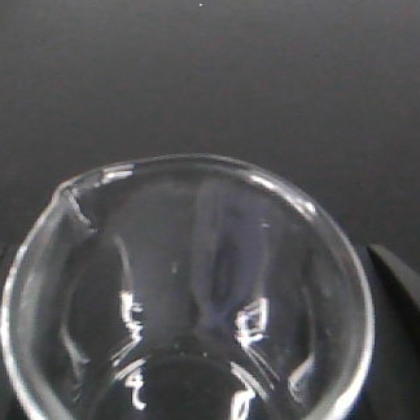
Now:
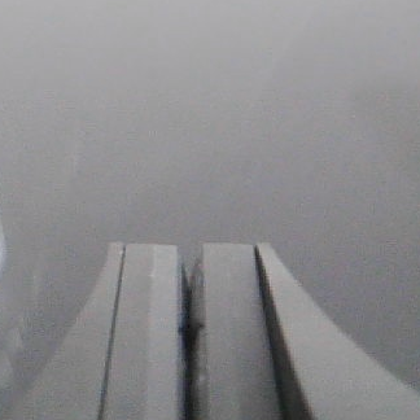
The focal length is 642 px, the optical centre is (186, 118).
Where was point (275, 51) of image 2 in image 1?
[398, 103]
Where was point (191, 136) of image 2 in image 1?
[310, 175]
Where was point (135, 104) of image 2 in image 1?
[258, 140]
